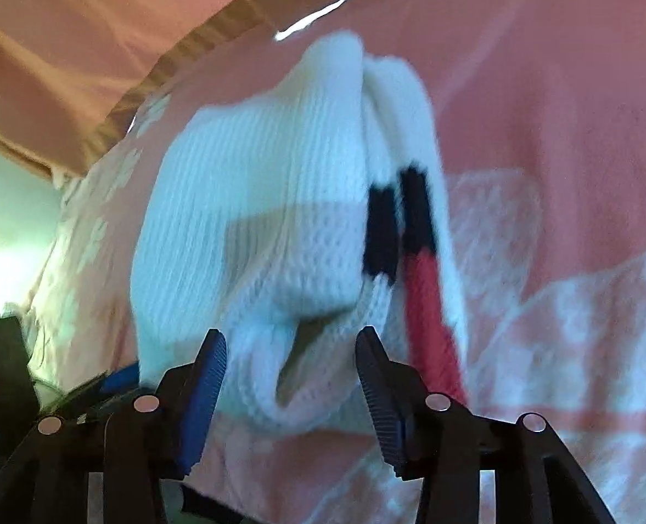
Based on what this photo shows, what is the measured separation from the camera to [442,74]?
23.5 centimetres

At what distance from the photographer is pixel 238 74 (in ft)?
1.460

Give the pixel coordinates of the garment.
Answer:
[265, 192]

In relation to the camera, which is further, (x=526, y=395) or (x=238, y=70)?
(x=238, y=70)

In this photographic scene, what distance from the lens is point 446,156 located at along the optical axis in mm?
201

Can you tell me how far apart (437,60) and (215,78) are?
0.386 metres

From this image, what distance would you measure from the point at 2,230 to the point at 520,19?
1.129 metres

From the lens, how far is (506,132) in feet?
0.603

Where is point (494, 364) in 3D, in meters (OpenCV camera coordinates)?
(0.083, 0.049, 0.142)

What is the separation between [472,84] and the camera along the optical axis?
21.4 centimetres

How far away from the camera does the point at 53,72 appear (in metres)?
0.418

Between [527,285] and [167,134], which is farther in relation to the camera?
[167,134]

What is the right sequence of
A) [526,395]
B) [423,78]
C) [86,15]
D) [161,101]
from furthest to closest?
1. [161,101]
2. [86,15]
3. [423,78]
4. [526,395]

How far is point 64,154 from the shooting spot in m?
0.583

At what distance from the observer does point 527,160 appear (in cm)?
17.0

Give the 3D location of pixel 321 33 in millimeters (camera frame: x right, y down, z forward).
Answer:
(5, -297, 370)

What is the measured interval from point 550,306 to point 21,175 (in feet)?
3.628

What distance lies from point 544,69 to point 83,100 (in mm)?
758
